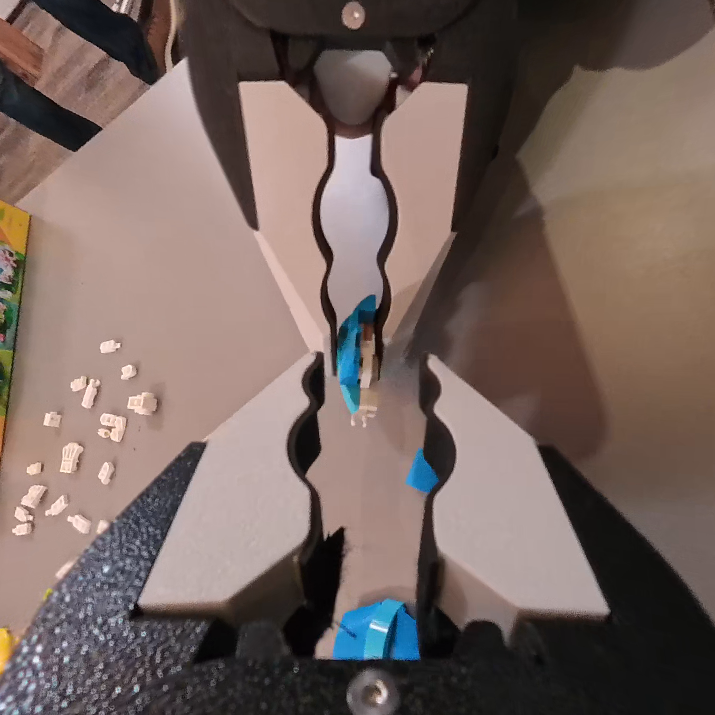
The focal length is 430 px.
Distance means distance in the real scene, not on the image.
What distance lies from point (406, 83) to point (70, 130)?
2.08 m

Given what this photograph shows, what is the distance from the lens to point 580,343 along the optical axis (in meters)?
0.15

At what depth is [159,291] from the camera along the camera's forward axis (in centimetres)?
31.5

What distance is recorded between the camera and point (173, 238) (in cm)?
32.1

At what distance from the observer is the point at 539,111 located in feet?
0.62

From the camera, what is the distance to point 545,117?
7.34 inches

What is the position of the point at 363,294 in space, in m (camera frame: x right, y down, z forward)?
(0.003, -0.029, 0.214)

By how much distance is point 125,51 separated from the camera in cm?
176.2

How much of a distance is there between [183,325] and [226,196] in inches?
3.56

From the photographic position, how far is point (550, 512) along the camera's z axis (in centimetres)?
7.4

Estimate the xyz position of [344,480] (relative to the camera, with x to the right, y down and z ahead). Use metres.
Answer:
(-0.006, 0.059, 0.191)

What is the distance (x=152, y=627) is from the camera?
0.06 m

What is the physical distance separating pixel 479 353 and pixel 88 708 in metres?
0.16

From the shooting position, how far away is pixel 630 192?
0.522 feet

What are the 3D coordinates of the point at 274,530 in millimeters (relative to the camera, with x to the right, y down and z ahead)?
(-15, 31, 72)
